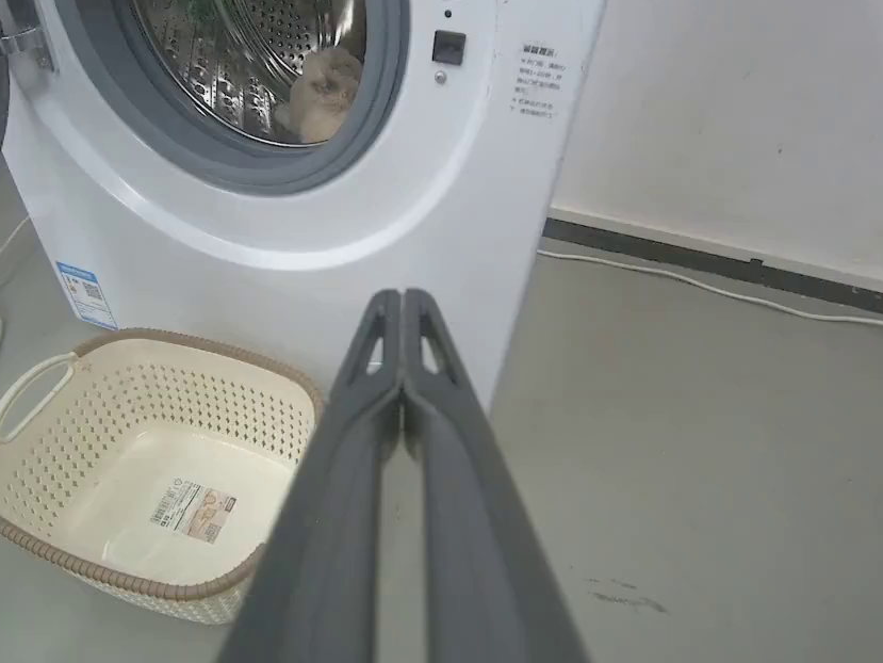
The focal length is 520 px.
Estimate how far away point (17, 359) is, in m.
0.749
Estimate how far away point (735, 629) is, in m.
0.516
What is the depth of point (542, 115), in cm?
36.4
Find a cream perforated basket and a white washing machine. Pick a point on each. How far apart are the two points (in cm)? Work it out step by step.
Cream perforated basket: at (129, 483), depth ~ 60.8 cm
White washing machine: at (276, 69), depth ~ 81.5 cm
Offset across the image ~ 58.1 cm
Depth offset = 81.5 - 60.8 = 20.7 cm
Total distance = sqrt(offset across the image**2 + depth offset**2) = sqrt(58.1**2 + 20.7**2) = 61.7 cm
